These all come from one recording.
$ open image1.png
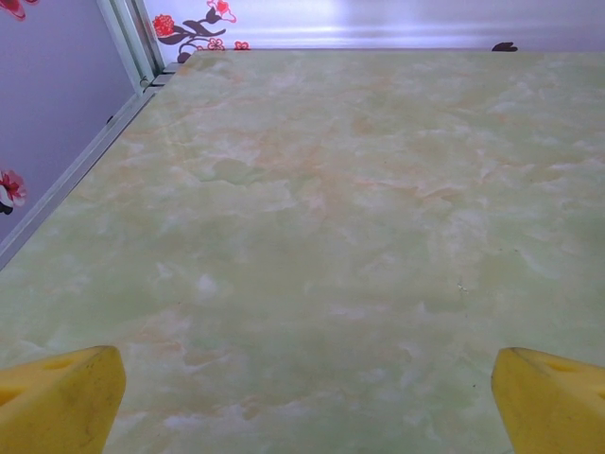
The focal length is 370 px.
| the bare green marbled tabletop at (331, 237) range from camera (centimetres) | 22.4 |
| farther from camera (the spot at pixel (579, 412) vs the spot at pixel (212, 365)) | spot at pixel (212, 365) |
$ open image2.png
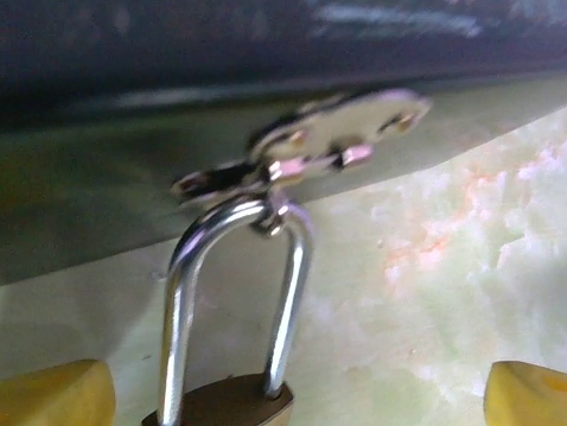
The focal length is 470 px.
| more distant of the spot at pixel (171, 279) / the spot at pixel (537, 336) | spot at pixel (537, 336) |
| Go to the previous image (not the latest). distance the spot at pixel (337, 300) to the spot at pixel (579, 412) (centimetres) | 13.2 |
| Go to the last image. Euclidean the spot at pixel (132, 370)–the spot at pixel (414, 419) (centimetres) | 8.7 |
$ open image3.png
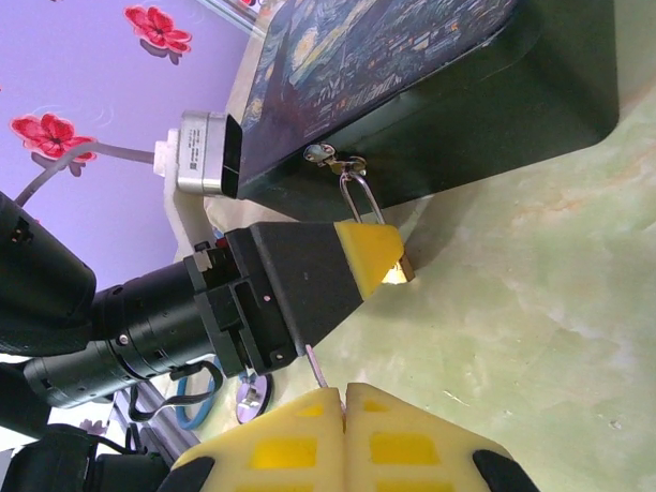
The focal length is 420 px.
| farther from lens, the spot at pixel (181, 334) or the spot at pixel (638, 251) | spot at pixel (181, 334) |
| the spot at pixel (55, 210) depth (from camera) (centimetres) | 67.7 |
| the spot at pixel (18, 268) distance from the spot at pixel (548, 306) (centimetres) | 22.2 |
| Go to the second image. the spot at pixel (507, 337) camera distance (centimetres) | 17.2 |
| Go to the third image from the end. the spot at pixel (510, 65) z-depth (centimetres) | 35.4 |
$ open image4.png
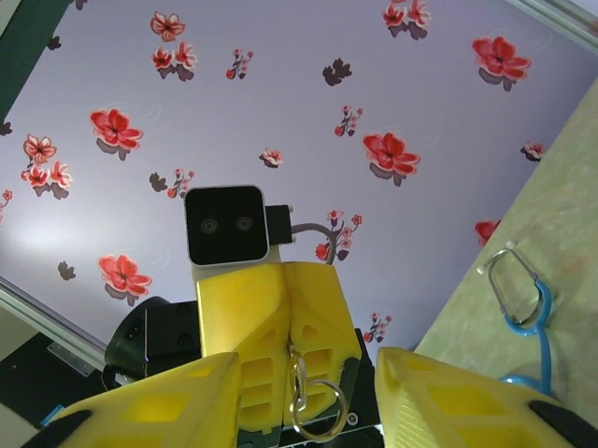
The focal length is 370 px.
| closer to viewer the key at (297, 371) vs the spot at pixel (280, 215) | key at (297, 371) |
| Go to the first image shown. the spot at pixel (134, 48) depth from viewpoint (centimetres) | 43.2 |
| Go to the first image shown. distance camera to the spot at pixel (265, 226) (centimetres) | 23.5 |
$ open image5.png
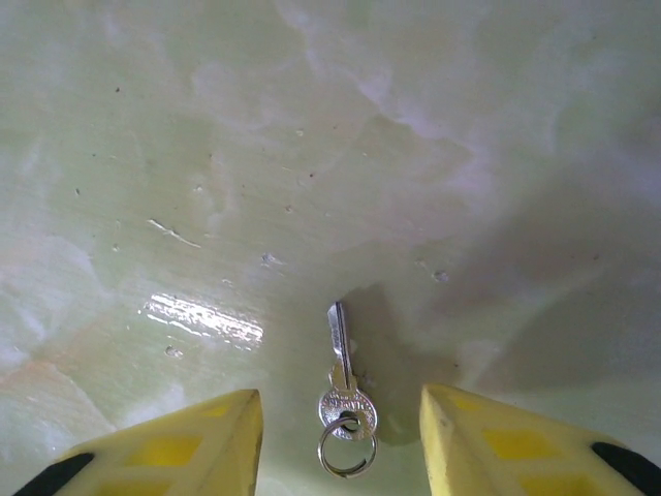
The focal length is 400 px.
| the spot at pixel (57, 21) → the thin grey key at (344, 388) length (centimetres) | 12.4 |
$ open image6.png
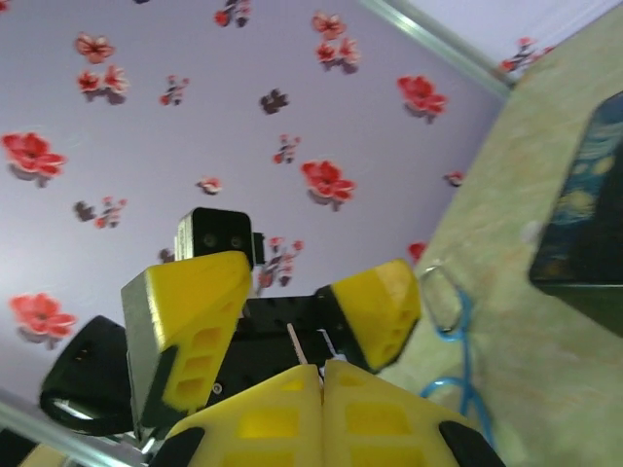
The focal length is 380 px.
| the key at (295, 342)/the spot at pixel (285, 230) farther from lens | spot at pixel (285, 230) |
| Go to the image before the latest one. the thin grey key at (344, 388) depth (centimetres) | 10.0 |
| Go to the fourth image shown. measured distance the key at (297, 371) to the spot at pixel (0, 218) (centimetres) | 88.9 |
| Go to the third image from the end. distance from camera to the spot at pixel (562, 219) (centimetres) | 47.7 |
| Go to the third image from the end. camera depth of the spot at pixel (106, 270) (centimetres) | 74.0 |
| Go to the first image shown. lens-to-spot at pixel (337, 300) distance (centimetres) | 19.4 |
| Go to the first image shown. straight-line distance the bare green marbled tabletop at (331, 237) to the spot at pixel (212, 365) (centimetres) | 9.7 |
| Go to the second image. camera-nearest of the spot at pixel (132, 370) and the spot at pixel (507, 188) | spot at pixel (132, 370) |
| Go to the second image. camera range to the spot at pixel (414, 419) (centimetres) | 14.1 |
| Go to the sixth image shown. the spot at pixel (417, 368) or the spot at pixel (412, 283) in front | spot at pixel (412, 283) |
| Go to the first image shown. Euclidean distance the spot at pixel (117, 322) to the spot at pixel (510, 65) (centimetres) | 39.5 |
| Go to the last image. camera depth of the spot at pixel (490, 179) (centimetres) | 62.8 |
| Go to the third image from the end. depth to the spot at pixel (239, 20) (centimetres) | 71.7 |
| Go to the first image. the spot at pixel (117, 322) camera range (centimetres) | 19.5 |
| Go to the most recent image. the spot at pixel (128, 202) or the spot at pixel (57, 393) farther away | spot at pixel (128, 202) |
